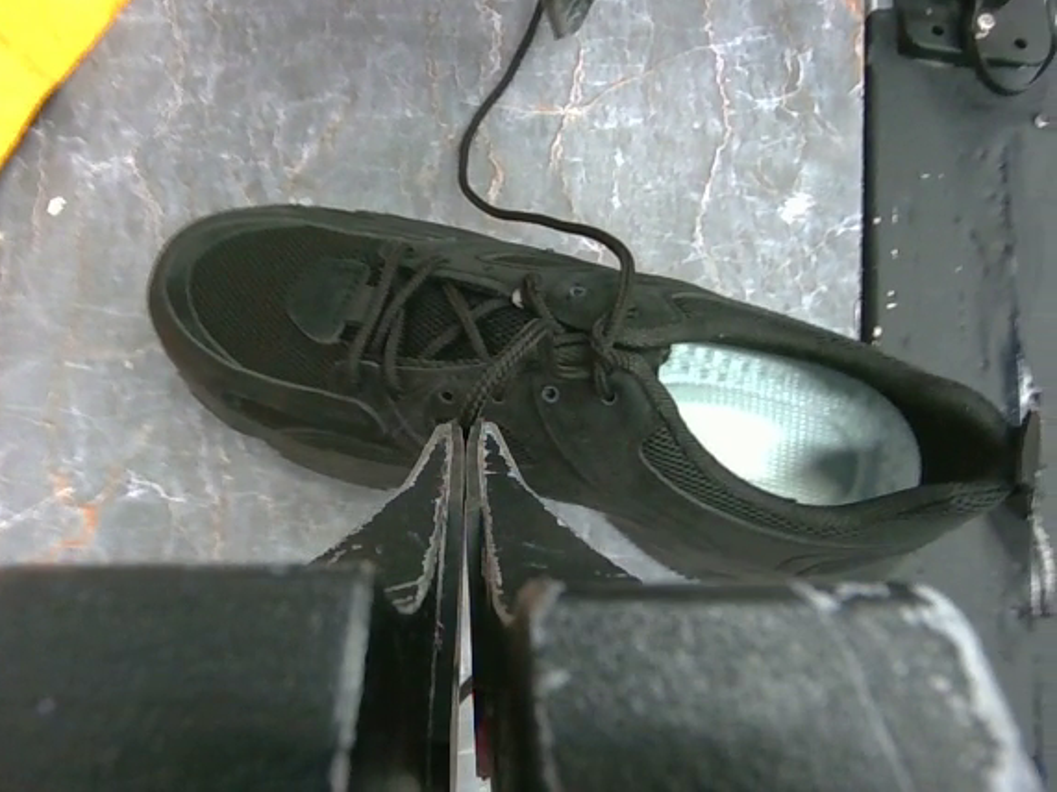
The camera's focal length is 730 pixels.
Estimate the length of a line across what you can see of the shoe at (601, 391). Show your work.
Actual size ~ 25.4 cm
Opposite edges: (156, 267), (998, 502)
Apparent size = sqrt((998 - 156)**2 + (502 - 267)**2) = 874 px
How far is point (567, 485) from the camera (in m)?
0.210
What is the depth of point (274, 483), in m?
0.282
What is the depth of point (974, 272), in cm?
31.7
